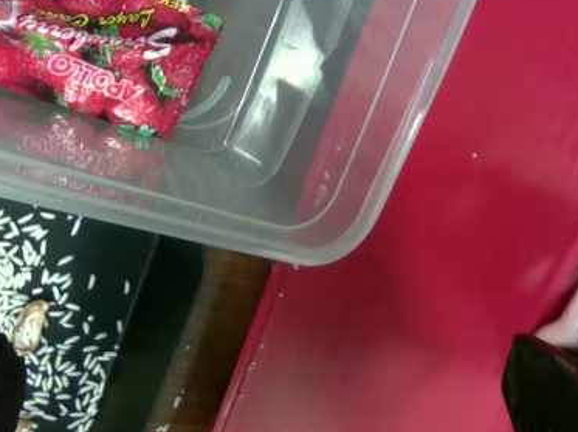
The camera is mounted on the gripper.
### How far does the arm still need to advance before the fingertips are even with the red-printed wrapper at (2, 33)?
That'd be 10.4 cm.

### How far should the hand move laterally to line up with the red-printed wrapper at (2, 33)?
I'd say 8.9 cm left.

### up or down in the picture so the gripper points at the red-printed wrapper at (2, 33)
Up, toward the red-printed wrapper at (2, 33).

